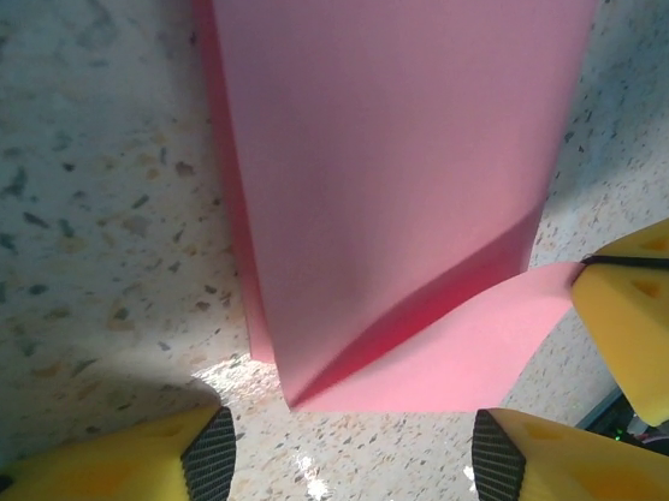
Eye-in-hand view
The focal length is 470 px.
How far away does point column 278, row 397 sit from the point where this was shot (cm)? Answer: 10.2cm.
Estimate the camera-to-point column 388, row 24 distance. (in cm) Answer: 7.3cm.
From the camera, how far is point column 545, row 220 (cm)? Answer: 14.7cm.
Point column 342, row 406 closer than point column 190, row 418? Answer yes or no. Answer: No.
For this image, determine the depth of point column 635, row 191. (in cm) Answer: 19.0cm.
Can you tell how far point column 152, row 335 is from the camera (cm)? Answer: 7.5cm.
